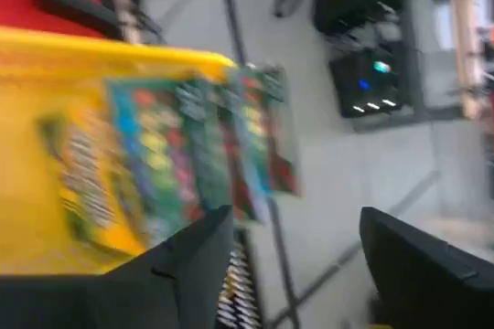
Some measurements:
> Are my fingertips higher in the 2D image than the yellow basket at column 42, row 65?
no
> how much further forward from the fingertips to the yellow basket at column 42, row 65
0.056 m
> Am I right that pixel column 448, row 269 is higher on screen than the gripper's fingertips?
no
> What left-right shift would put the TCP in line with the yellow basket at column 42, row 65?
left: 0.124 m
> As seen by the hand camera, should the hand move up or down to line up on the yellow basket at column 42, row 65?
up
